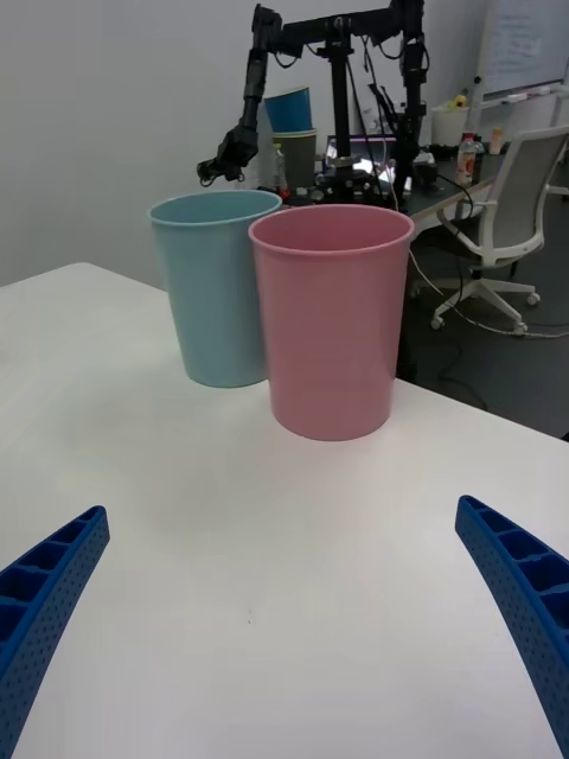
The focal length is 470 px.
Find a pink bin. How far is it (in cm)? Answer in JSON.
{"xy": [332, 299], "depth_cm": 42.5}
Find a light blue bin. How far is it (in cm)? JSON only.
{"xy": [206, 254], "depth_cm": 52.0}
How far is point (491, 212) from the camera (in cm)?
208.3
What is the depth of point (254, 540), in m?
0.424
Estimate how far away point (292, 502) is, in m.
0.458
